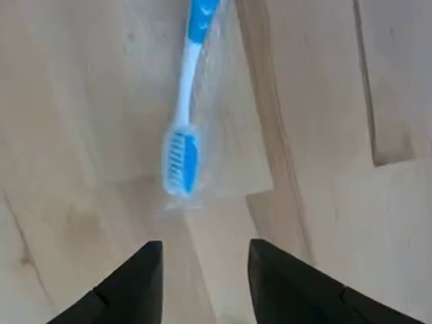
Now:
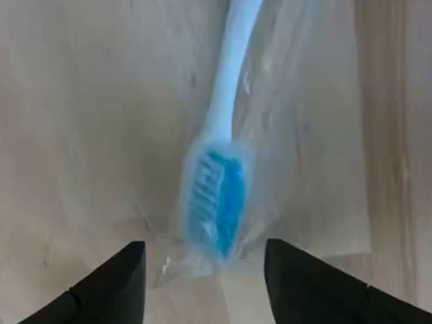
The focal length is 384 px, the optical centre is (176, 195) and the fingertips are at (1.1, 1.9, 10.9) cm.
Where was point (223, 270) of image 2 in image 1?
[188, 208]
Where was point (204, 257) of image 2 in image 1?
[176, 202]
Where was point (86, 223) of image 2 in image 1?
[97, 186]
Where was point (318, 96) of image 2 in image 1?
[233, 95]
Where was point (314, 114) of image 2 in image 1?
[231, 104]
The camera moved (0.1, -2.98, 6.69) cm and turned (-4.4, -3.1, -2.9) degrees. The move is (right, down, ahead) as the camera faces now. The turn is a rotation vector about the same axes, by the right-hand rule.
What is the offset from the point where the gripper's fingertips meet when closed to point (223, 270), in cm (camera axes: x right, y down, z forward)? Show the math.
Same point in image 1: (188, 208)
Lens distortion: small
With the camera's turn undone = (188, 208) rotated by (4.4, 3.1, 2.9) degrees = (209, 180)
Shift in y = 180 - 270 = -90 px
Pixels from centre = 180 - 195 = -15 px
Depth = (focal length * move down - pixels from centre * move ahead) / shift = (384 * (-2.98) - (-15) * 6.69) / (-90) = (-1144.32 - (-100.35)) / (-90) = -1043.97 / (-90) = 11.6 cm
Right of the camera = (x - centre x) * depth / focal length = (223 - 176) * 11.6 / 384 = 1.4 cm
Down from the camera = (y - centre y) * depth / focal length = (270 - 195) * 11.6 / 384 = 2.3 cm
Offset = (right, down, depth) - fingertips = (1.4, 2.3, 11.6) - (1.1, 1.9, 10.9) = (0.3, 0.4, 0.7) cm
Is that point where the fingertips would close? yes
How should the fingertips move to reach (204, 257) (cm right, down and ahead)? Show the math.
Same point in image 1: (176, 202)
Lens distortion: small
With the camera's turn undone = (176, 202) rotated by (4.4, 3.1, 2.9) degrees = (197, 173)
Shift in y = 173 - 257 = -84 px
Pixels from centre = 173 - 195 = -22 px
Depth = (focal length * move down - pixels from centre * move ahead) / shift = (384 * (-2.98) - (-22) * 6.69) / (-84) = (-1144.32 - (-147.18)) / (-84) = -997.14 / (-84) = 11.9 cm
Right of the camera = (x - centre x) * depth / focal length = (204 - 176) * 11.9 / 384 = 0.9 cm
Down from the camera = (y - centre y) * depth / focal length = (257 - 195) * 11.9 / 384 = 1.9 cm
Offset = (right, down, depth) - fingertips = (0.9, 1.9, 11.9) - (1.1, 1.9, 10.9) = (-0.2, 0.0, 1.0) cm
Is that point where the fingertips would close? maybe
